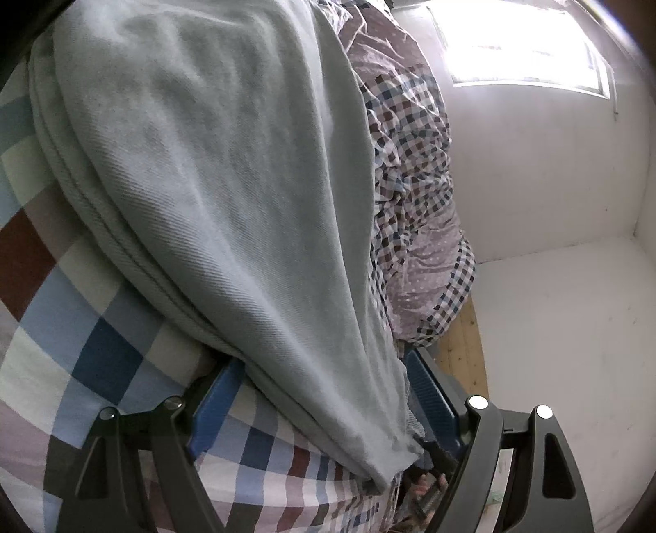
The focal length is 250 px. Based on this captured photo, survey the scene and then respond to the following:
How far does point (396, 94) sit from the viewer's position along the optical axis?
1.588 ft

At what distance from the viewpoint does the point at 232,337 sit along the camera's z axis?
99 mm

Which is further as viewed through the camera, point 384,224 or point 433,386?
point 384,224

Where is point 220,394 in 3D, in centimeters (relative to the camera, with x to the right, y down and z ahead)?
(-4.1, 4.4, 8.8)

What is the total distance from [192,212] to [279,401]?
0.387ft

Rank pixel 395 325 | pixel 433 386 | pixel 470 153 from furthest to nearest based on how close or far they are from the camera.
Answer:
pixel 470 153, pixel 395 325, pixel 433 386

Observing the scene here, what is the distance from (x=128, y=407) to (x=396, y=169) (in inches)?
29.20

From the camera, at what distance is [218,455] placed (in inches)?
3.77

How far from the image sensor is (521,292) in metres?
1.213

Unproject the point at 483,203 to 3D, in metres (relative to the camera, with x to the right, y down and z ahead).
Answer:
(0.912, -0.454, 1.167)

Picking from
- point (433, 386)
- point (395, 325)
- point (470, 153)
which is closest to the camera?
point (433, 386)

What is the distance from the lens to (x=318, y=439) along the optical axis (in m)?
0.175

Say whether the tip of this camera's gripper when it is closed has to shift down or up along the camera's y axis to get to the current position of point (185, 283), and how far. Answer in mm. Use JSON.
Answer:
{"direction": "up", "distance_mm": 35}

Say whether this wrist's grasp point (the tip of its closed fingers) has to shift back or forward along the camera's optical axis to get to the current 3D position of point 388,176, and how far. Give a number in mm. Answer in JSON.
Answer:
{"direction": "forward", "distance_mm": 488}

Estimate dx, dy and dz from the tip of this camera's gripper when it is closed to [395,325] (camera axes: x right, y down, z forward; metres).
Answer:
(0.245, 0.106, 0.683)

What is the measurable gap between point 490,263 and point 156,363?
183.2cm

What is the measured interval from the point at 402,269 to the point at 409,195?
234mm

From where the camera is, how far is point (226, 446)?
4.05 inches

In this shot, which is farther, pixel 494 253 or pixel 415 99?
pixel 494 253

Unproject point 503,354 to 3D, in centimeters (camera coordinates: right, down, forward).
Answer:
(97.3, 38.3, 105.6)

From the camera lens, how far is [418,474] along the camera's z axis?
0.460 m

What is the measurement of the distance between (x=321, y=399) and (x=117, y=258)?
0.138 metres

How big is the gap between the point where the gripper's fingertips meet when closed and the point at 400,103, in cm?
65.8

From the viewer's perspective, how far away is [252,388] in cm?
13.7

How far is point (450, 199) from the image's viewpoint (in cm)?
89.2

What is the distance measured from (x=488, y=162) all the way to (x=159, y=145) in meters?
1.421

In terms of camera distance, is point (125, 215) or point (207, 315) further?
point (207, 315)
